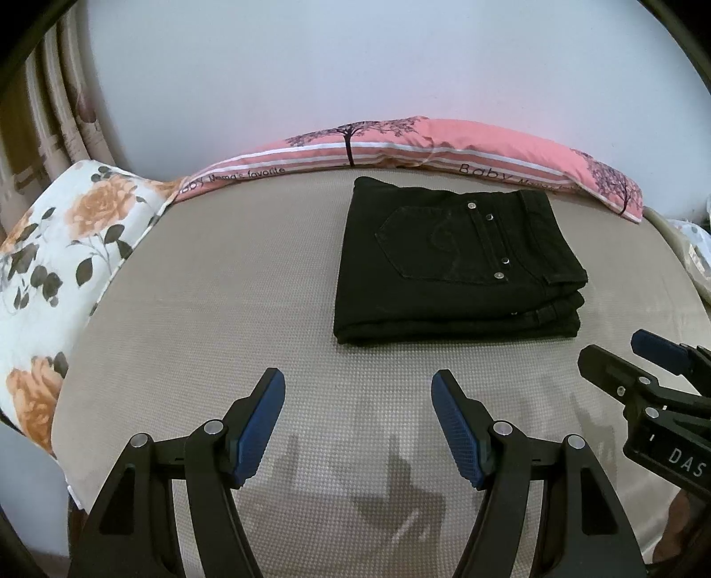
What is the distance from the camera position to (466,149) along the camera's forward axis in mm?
362

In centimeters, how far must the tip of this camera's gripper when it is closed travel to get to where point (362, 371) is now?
9.0

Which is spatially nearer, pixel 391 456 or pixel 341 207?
pixel 391 456

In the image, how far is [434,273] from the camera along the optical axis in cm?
23.8

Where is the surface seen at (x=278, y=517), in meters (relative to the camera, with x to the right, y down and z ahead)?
(-0.056, 0.155, 0.146)

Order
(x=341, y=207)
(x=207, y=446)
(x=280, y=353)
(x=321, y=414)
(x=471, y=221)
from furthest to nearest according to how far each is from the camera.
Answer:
(x=341, y=207) > (x=471, y=221) > (x=280, y=353) > (x=321, y=414) > (x=207, y=446)

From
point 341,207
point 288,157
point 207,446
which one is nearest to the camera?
point 207,446

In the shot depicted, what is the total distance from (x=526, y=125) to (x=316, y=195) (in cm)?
50.4

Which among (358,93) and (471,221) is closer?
(471,221)

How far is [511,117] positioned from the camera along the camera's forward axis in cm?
43.4

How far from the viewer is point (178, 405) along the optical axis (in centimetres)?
20.0

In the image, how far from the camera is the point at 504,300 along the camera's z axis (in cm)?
21.2

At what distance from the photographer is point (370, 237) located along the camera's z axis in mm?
267

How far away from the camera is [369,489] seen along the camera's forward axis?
159 millimetres

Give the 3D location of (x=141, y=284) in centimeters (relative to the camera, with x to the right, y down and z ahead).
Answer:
(-31.4, -2.4, 30.9)

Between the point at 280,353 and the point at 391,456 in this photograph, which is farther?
the point at 280,353

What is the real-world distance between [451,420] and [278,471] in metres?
0.147

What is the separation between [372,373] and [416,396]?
0.132 ft

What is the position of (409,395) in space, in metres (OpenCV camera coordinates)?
(0.040, 0.073, 0.202)

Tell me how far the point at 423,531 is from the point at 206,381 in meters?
0.217

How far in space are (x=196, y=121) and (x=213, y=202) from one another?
1.191ft

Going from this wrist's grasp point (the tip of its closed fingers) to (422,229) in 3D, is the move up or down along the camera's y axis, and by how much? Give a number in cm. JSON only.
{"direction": "up", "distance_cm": 10.9}

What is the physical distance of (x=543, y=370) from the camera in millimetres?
201

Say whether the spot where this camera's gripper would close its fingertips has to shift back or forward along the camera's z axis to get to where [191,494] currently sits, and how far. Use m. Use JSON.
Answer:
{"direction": "back", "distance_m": 0.085}

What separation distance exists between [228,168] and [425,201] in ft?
1.252

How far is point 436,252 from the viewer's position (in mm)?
252

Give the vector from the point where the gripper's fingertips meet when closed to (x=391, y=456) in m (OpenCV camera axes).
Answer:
(0.025, 0.076, 0.043)
